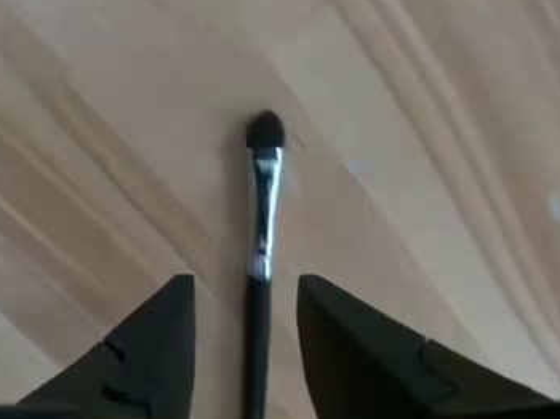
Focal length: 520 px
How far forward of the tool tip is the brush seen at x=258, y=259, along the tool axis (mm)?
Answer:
17
